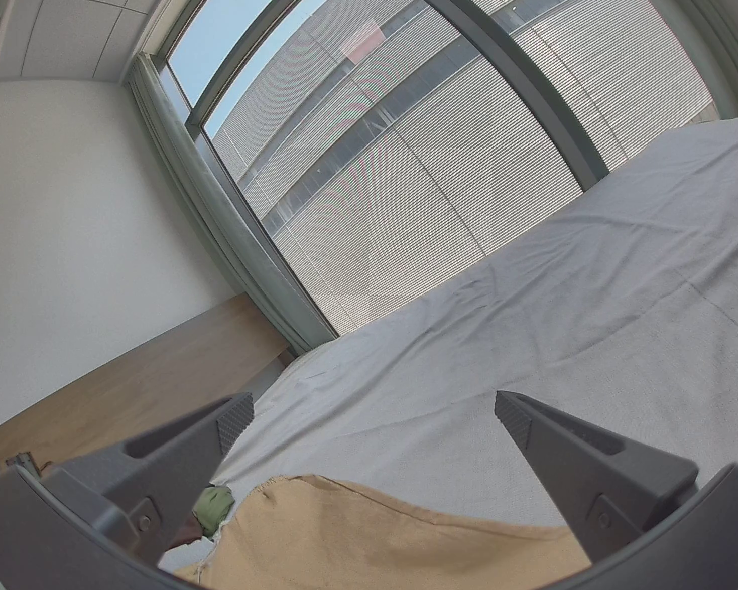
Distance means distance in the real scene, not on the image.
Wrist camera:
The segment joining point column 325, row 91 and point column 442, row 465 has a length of 138.5 cm.
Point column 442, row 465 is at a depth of 26.5 cm.
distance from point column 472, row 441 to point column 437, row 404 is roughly 10.3 cm
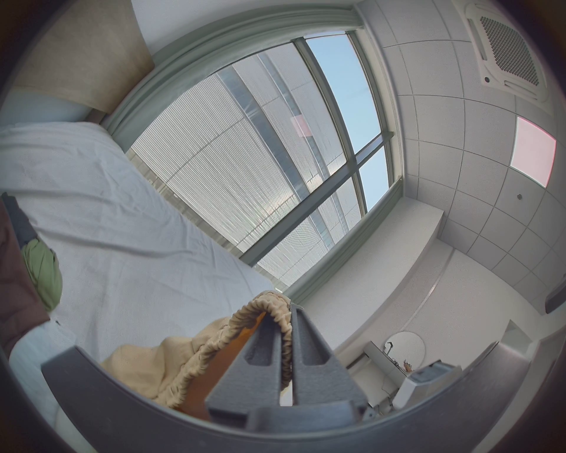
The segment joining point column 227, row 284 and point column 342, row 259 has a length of 169.0 cm.
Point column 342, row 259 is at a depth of 202.8 cm.
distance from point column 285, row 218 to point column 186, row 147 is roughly 108.6 cm
